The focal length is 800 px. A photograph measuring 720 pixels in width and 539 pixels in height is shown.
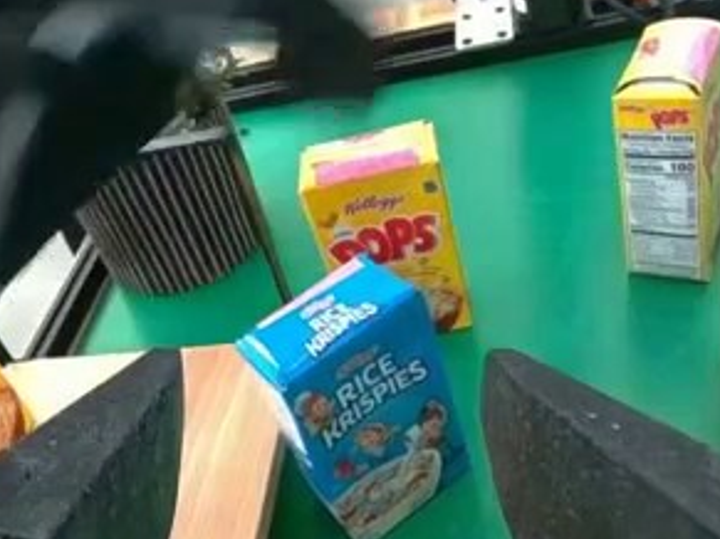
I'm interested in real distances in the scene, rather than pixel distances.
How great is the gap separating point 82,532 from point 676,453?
0.054 m

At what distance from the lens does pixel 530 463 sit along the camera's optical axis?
0.094 metres

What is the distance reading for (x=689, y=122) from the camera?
0.405 meters

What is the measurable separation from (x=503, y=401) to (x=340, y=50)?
10.2cm

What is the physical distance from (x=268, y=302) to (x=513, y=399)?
1.476ft

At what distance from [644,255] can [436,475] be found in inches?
7.05

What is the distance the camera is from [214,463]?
1.274ft

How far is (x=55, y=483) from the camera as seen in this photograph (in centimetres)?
6.6

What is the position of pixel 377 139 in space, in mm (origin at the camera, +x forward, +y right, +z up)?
(424, 8, 68)

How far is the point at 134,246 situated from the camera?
1.788 ft

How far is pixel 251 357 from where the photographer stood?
32.8 centimetres

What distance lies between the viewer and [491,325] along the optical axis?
48.1cm

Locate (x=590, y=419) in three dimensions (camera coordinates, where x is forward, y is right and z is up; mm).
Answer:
(87, 23, -15)

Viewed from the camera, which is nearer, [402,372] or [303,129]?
[402,372]

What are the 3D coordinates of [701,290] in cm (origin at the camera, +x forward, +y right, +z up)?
(46.5, 18.5, -1.1)

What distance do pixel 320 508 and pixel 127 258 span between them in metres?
0.243

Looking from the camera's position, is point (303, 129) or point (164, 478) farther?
point (303, 129)

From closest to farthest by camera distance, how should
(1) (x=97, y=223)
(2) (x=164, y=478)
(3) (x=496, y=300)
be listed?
1. (2) (x=164, y=478)
2. (3) (x=496, y=300)
3. (1) (x=97, y=223)

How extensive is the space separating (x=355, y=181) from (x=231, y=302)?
0.574 ft

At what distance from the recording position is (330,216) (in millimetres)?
425

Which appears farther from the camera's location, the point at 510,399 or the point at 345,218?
the point at 345,218

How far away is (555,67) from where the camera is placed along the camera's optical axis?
2.240 feet

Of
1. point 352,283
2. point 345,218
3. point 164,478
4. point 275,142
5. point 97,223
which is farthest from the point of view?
point 275,142
